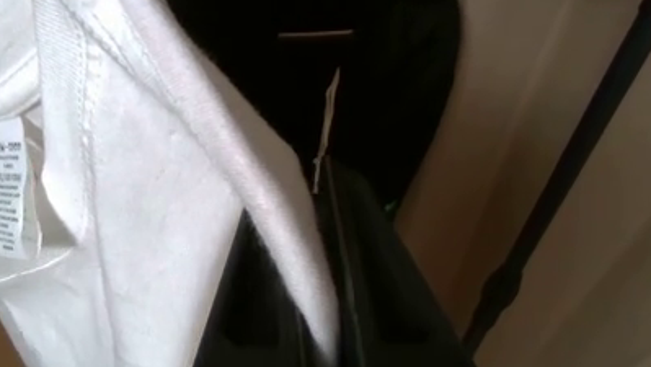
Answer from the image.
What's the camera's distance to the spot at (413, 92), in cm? 77.6cm, roughly.
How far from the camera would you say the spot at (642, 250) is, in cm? That's 81.2cm.
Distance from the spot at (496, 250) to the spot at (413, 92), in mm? 404mm or so.
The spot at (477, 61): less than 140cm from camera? Yep
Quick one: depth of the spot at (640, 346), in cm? It's 87.8cm away.
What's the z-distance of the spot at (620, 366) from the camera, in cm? 91.9cm or so.
